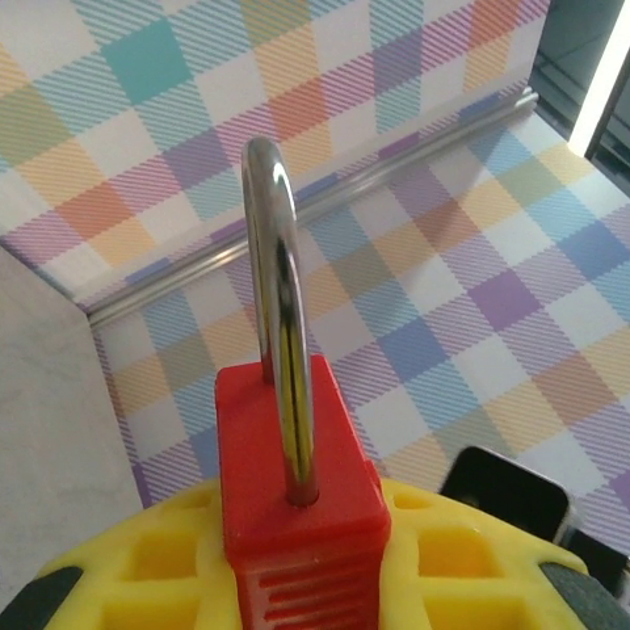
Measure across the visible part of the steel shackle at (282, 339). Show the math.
Actual size ≈ 4.9 cm
Edge pixels: (262, 139), (300, 505)
Size in the image = √((300 − 262)² + (505 − 139)²) = 368 px
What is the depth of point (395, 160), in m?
0.985
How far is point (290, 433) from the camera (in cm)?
6.8
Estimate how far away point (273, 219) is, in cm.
6.2
